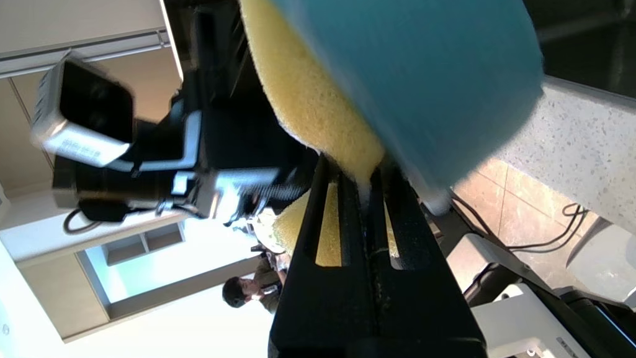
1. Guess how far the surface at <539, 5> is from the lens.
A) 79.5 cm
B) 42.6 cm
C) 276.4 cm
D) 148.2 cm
B
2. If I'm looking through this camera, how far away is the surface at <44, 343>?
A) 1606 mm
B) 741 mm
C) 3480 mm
C
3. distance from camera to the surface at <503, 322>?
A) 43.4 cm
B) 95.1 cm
A
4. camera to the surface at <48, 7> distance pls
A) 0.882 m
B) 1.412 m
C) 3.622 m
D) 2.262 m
B
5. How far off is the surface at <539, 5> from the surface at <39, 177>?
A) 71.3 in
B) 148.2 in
B
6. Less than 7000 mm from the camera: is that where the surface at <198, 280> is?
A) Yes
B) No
A
